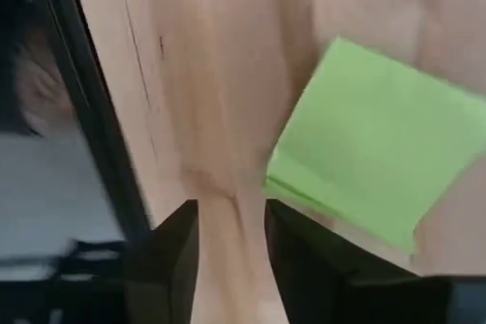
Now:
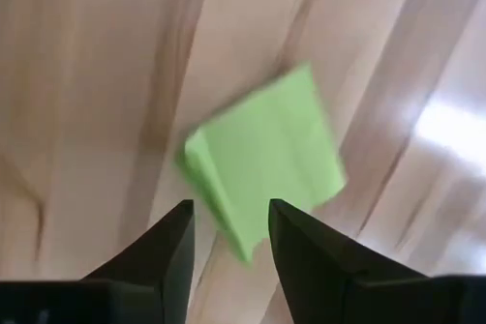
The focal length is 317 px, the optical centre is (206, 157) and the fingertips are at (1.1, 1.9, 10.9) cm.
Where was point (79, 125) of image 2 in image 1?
[243, 124]
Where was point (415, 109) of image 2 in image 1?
out of view
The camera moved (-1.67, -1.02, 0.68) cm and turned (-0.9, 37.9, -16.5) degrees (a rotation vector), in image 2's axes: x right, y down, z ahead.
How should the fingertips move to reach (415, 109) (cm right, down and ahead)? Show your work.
Match in image 1: out of view, so can't triangulate
Depth by eye ≈ 17.0 cm
Right of the camera ≈ 11.4 cm
Down from the camera ≈ -2.6 cm
Offset = (right, down, depth) − fingertips = (11.4, -2.6, 17.0) − (1.1, 1.9, 10.9) = (10.3, -4.5, 6.1) cm
If I closed now, would that point be between the fingertips? no
